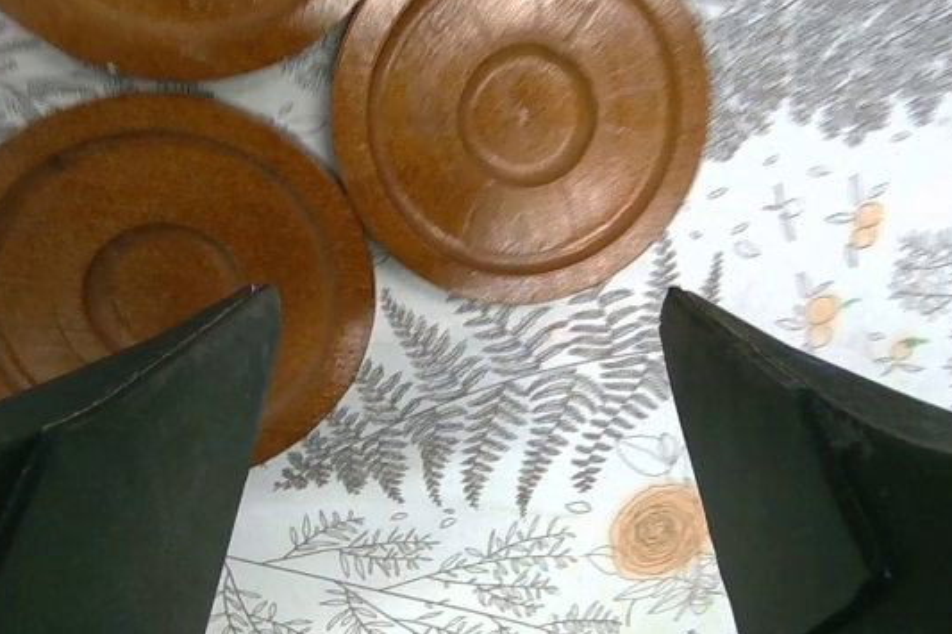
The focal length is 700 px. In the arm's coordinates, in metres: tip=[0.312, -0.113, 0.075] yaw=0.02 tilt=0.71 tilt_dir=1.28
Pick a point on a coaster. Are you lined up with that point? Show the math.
Coaster: pixel (520, 86)
Going straight down, the gripper lands at: (426, 246)
Error right in the picture ≈ 0.028 m
Error up in the picture ≈ 0.043 m
Picture right, in the arm's axes = (cos(yaw), sin(yaw)) = (cos(0.02), sin(0.02)) = (1.000, 0.020)
Picture up, in the arm's axes = (-sin(yaw), cos(yaw)) = (-0.020, 1.000)
Move = error right · picture right + error up · picture up = 0.028 · (1.000, 0.020) + 0.043 · (-0.020, 1.000) = (0.027, 0.044) m
Goal = tip + move = (0.312, -0.113) + (0.027, 0.044) = (0.339, -0.069) m
Length of the move = √(0.027² + 0.044²) = 0.052 m
Lined up (within 0.02 m)? 0.052 ≥ 0.02, so no
